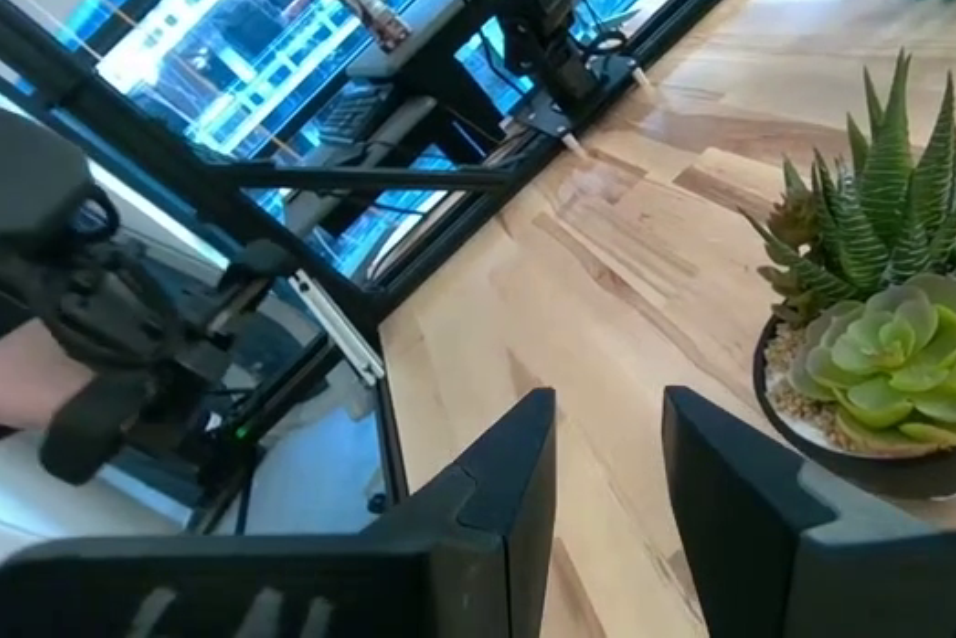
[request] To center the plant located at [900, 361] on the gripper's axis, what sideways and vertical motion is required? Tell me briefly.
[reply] You'd move 3.9 inches right and 1.0 inches down.
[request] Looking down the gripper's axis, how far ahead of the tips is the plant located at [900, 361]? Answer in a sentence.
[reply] Moving straight along its axis, the tool tip reaches the level of the plant located at [900, 361] after 3.0 inches.
